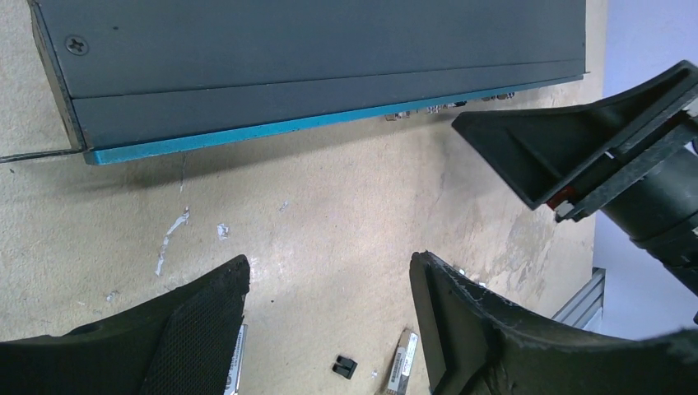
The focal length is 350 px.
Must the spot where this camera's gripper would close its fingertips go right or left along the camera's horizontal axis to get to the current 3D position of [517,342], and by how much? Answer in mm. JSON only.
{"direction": "right", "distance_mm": 40}

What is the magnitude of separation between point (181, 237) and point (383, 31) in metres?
0.143

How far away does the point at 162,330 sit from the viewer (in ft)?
0.254

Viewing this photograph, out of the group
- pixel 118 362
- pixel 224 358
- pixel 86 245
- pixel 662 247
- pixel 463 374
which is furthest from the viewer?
pixel 662 247

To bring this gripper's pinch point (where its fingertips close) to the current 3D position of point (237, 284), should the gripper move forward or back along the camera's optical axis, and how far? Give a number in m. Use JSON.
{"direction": "back", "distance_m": 0.018}

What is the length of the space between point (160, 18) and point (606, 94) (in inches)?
26.32

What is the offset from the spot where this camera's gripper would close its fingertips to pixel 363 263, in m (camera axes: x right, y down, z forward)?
(0.014, 0.020, 0.099)

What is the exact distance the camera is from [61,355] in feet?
0.164

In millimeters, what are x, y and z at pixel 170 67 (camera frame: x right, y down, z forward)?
(-62, -45, 118)

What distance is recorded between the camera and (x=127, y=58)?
0.109m

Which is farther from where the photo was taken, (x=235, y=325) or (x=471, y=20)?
(x=471, y=20)

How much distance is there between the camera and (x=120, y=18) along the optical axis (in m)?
0.107

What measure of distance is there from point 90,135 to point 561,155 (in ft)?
0.756

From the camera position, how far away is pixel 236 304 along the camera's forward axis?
0.130 meters

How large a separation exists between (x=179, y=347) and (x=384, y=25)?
0.168 meters

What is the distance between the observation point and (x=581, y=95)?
50.0 cm

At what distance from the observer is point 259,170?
7.46 inches

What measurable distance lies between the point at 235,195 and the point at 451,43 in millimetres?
159

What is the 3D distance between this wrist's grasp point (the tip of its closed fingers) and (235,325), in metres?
0.046

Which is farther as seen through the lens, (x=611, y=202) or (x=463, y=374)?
(x=611, y=202)

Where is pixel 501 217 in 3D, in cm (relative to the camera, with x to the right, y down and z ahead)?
(15.7, 1.8, 37.6)

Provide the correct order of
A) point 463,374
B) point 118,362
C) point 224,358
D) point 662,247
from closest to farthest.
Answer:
1. point 118,362
2. point 463,374
3. point 224,358
4. point 662,247

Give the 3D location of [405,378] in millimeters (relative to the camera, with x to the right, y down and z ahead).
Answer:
(39, 137, 271)

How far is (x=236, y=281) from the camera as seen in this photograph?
0.128m

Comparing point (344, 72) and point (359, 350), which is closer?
point (344, 72)

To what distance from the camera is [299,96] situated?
15.2 cm

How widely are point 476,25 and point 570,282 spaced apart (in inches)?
18.63
